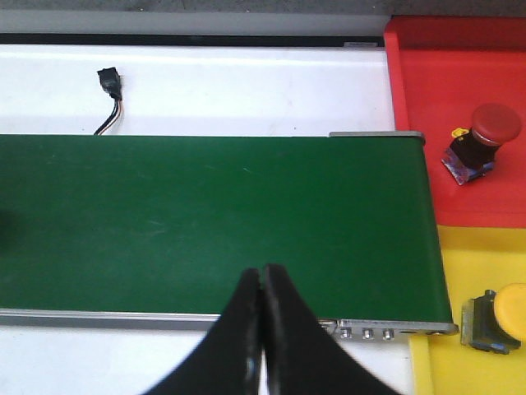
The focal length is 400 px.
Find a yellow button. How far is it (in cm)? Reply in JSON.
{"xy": [510, 299], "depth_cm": 26.8}
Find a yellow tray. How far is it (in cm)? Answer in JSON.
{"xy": [485, 258], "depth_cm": 35.6}
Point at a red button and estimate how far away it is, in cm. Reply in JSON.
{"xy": [496, 121], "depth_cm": 33.2}
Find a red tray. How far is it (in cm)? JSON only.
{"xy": [452, 65], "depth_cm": 45.7}
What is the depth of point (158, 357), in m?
0.332
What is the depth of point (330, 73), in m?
0.463
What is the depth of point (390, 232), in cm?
30.1
